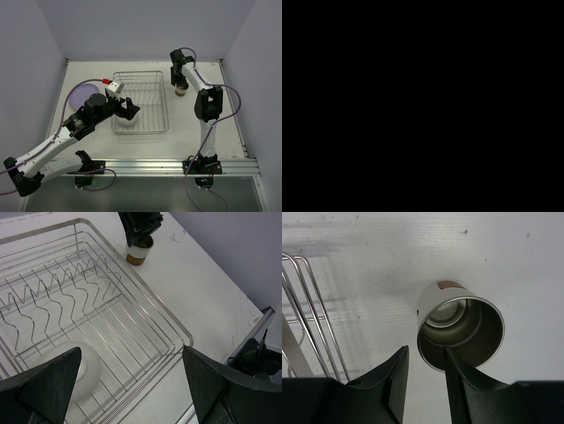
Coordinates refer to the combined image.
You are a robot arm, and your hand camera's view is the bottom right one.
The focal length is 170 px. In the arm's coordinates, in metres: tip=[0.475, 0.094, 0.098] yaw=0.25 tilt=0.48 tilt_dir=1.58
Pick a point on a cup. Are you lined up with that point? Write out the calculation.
Cup: at (460, 329)
Where the gripper would land: (418, 310)
Error right in the image: about 0.050 m
Error up in the image: about -0.018 m
Image right, in the arm's axes = (cos(yaw), sin(yaw)) = (cos(0.25), sin(0.25)) = (0.969, 0.247)
Image up, in the arm's axes = (-sin(yaw), cos(yaw)) = (-0.247, 0.969)
Move = error right * image right + error up * image up = 0.050 * (0.969, 0.247) + (-0.018) * (-0.247, 0.969) = (0.053, -0.005) m
Goal = tip + move = (0.475, 0.094) + (0.053, -0.005) = (0.528, 0.089) m
Distance to move = sqrt(0.053^2 + (-0.005)^2) = 0.053 m
Lined up (within 0.02 m)? 0.053 >= 0.02, so no
